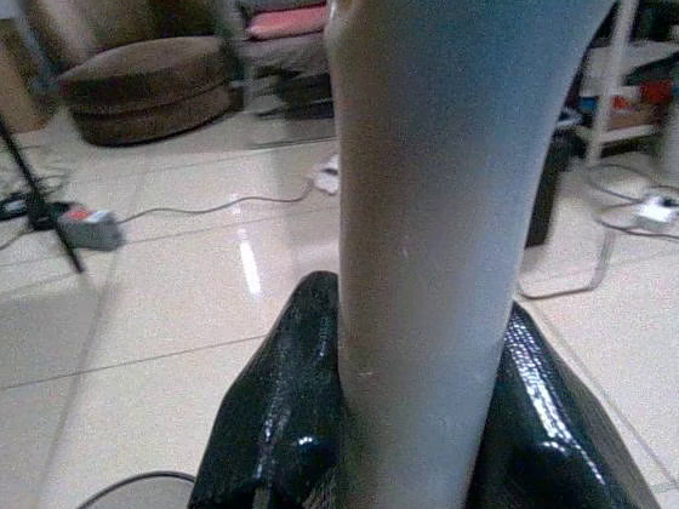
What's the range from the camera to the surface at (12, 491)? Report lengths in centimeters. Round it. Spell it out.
Eighty-seven centimetres

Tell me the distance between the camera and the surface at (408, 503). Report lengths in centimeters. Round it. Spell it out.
Seven centimetres

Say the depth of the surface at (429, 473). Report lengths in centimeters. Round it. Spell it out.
Six centimetres

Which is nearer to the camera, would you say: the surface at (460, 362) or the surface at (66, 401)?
The surface at (460, 362)

